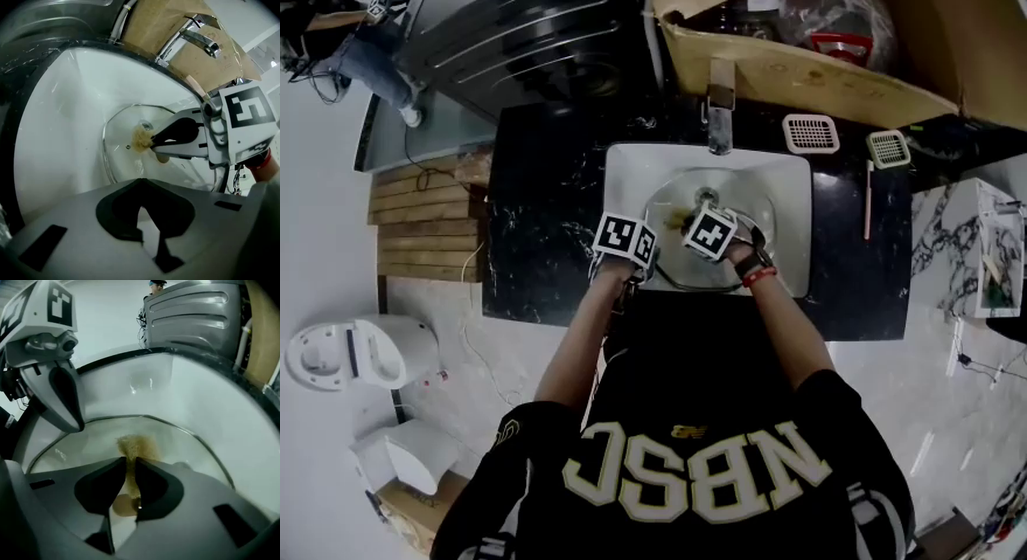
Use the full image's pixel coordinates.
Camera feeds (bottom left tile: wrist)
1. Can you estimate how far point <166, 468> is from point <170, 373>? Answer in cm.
Roughly 21 cm
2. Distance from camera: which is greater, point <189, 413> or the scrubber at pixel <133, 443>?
Point <189, 413>
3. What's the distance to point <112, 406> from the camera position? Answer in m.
Roughly 0.17 m
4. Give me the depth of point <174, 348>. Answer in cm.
Roughly 14 cm
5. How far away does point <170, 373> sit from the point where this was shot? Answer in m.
Roughly 0.19 m
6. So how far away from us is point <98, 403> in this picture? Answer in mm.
Roughly 166 mm
